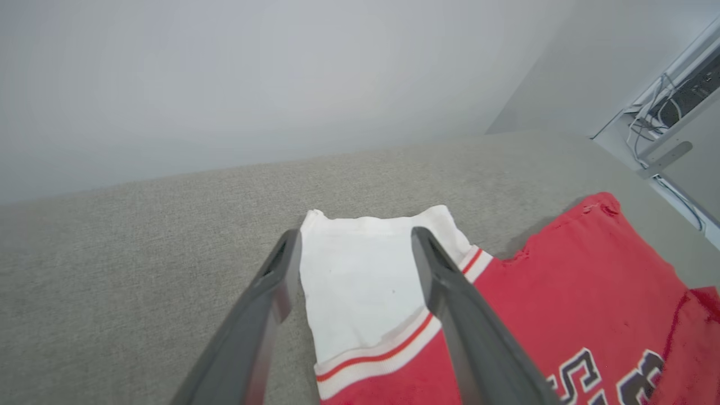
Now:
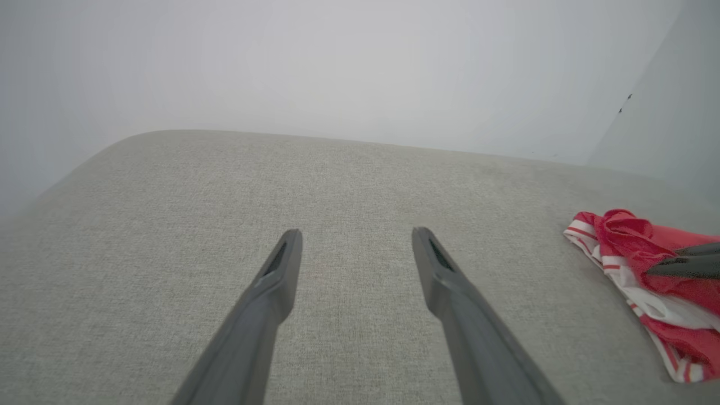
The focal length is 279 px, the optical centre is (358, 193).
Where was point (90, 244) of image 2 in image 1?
out of view
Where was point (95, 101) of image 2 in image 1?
out of view
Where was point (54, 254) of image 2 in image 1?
out of view
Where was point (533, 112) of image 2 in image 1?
[490, 100]
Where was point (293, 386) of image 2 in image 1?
out of view
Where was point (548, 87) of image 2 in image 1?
[510, 69]
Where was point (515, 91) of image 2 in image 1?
[473, 78]
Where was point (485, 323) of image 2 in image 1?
on the gripper
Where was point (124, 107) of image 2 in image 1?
out of view
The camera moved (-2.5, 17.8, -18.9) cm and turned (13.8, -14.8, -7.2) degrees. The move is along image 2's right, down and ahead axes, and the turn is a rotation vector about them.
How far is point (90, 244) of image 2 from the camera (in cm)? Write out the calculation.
In image 1: out of view, so can't triangulate
Depth by eye ≈ 23.5 cm
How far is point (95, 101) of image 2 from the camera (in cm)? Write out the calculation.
In image 1: out of view, so can't triangulate
Depth by eye ≈ 54.6 cm
